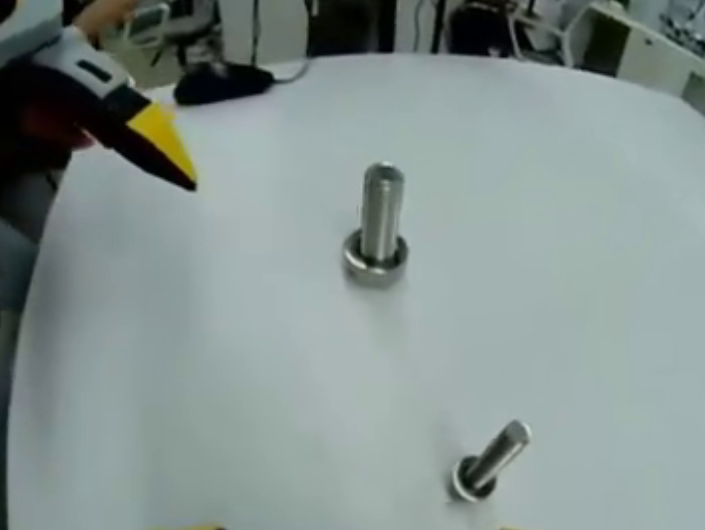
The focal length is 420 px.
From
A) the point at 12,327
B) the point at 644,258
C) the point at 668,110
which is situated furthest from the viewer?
the point at 668,110

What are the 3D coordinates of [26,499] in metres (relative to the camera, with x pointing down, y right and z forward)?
(0.105, -0.163, 0.138)

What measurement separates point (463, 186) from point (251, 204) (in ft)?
0.514

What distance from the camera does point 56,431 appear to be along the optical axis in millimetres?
166

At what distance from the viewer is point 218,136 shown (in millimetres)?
366

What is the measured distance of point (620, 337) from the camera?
22.1 centimetres

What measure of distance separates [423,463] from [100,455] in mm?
152

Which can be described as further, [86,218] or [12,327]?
[86,218]

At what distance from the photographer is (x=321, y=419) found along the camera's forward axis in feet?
0.590

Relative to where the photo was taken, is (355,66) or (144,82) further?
(144,82)

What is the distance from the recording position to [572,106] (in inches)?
19.33

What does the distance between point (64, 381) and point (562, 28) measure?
237.4 centimetres

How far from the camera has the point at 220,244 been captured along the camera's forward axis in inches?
10.26

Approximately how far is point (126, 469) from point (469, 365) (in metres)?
0.175

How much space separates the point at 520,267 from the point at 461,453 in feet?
0.435

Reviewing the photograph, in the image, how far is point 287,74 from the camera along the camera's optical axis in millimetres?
483

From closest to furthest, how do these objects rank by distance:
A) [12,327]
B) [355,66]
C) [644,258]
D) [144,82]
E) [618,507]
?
[618,507]
[12,327]
[644,258]
[355,66]
[144,82]

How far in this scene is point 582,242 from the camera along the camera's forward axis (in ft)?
0.925

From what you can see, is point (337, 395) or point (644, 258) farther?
point (644, 258)

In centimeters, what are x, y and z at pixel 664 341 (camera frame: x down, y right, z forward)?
(3.8, 20.6, 22.1)

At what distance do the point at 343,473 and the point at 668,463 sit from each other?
177 mm

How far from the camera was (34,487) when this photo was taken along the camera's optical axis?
0.143 meters

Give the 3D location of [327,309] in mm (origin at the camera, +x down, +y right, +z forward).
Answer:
(24, -13, 225)
